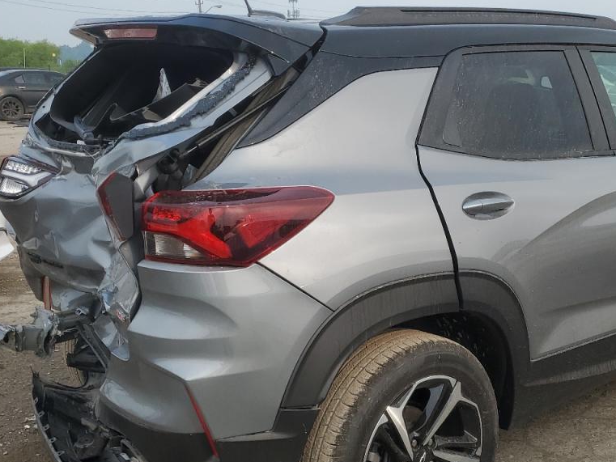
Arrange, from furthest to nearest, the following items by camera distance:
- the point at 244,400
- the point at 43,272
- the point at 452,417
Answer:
1. the point at 43,272
2. the point at 452,417
3. the point at 244,400

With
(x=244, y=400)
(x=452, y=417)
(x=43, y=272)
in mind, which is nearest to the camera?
(x=244, y=400)

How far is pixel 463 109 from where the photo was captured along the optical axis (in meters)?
2.77

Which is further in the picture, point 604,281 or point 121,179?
point 604,281

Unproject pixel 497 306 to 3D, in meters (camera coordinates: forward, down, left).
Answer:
(2.67, 0.25, -0.62)

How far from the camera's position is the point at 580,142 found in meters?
3.09

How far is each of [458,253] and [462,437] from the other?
631mm

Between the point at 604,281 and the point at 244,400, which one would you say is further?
the point at 604,281

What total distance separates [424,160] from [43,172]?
1458 mm

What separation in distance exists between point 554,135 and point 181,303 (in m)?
1.57

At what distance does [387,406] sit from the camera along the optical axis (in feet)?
7.93

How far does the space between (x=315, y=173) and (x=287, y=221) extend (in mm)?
192

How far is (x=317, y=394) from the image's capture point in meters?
2.31

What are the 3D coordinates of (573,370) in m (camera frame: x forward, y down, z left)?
(3.03, 0.53, -1.00)

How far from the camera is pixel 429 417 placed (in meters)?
2.57

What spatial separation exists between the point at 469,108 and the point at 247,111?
0.83m

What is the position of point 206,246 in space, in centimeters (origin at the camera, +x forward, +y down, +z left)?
(222, 4, 27)

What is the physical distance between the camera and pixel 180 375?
7.26 ft

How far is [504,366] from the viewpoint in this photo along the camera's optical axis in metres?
2.83

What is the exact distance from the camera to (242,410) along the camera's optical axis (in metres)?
2.24

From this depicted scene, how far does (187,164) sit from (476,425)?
1.27m

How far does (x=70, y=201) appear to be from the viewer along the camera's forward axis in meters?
2.98

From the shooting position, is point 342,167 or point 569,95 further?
point 569,95
